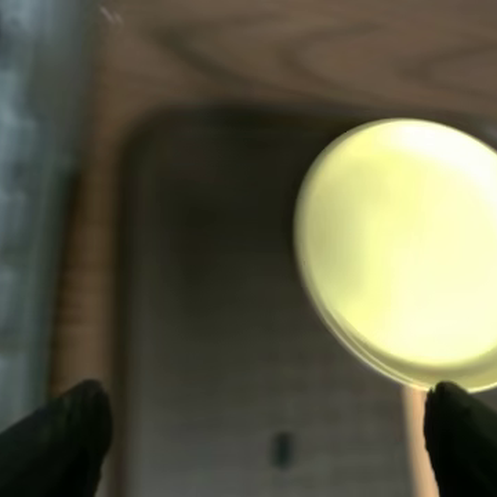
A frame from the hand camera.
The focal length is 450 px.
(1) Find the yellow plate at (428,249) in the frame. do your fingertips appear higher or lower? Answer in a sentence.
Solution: In the frame, the fingertips appear lower than the yellow plate at (428,249).
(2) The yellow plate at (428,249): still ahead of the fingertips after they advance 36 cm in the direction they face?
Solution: No.
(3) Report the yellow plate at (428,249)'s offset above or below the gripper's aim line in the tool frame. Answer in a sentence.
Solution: For the arm to point straight at the yellow plate at (428,249), its up/down shift in the gripper's own frame is 6.6 cm down.
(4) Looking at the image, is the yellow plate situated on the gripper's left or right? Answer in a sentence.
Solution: In this image, the yellow plate sits on the gripper's right.
